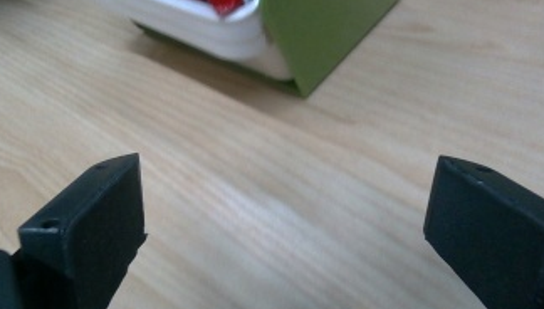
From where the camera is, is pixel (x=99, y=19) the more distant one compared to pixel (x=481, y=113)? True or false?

True

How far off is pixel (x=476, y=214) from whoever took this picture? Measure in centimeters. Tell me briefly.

Roughly 8.1 cm.

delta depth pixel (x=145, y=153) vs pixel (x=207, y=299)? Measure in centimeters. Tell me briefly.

Pixel (x=145, y=153) is 4.9 cm farther back.

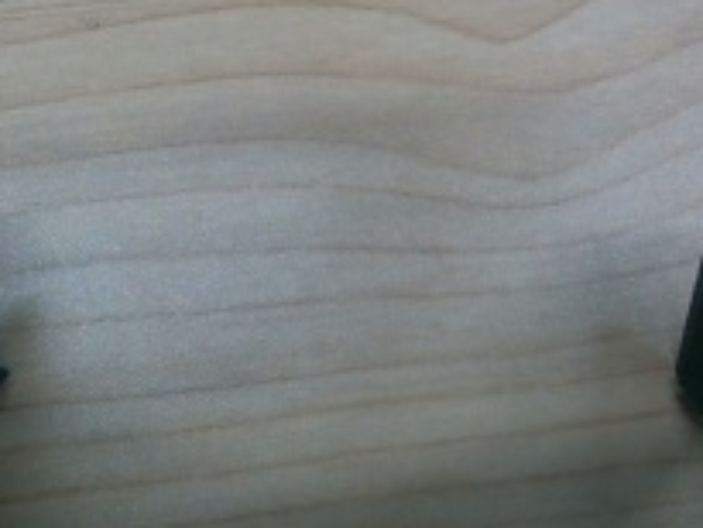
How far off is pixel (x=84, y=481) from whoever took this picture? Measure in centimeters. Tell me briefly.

Roughly 9.2 cm.

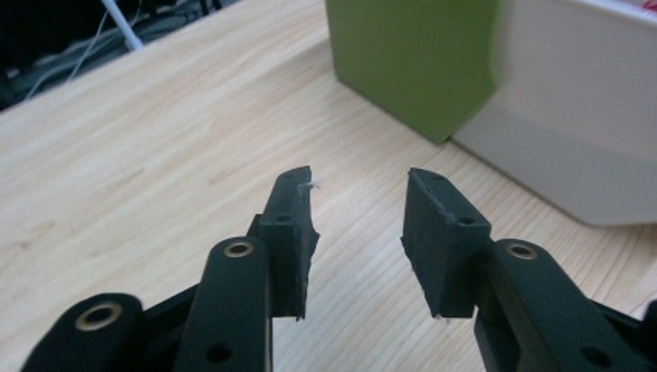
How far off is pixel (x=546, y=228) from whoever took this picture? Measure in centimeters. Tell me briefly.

Roughly 19.5 cm.

